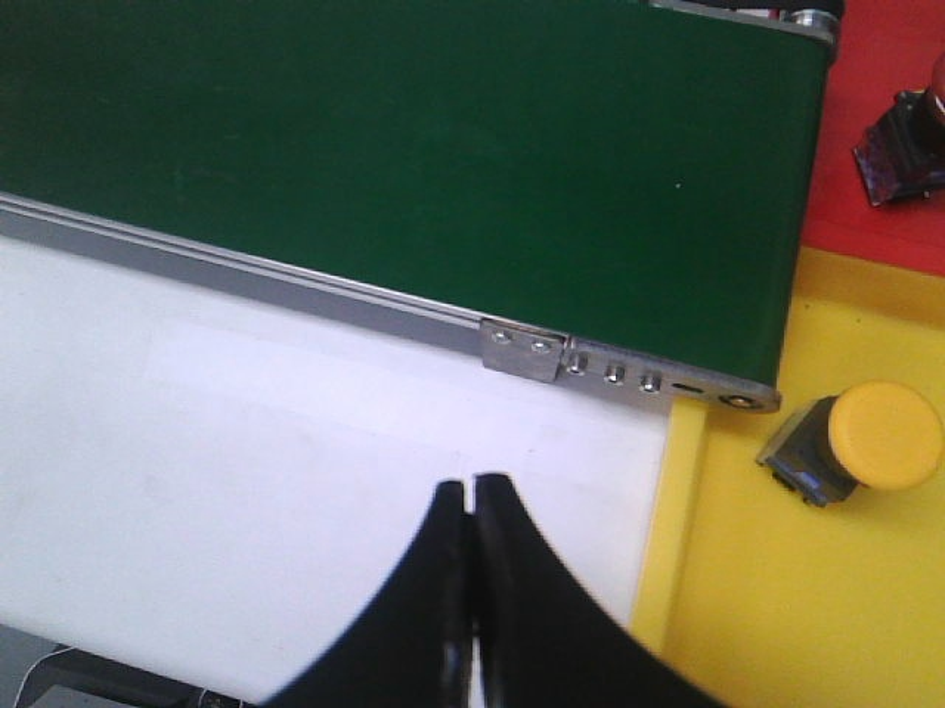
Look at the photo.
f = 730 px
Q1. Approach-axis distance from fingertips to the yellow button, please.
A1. roughly 12.8 centimetres

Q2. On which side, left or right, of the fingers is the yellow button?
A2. right

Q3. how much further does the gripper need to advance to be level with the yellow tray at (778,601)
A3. roughly 15.2 centimetres

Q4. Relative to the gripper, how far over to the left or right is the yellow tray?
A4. 12.6 centimetres right

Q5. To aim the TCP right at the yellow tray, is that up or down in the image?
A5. down

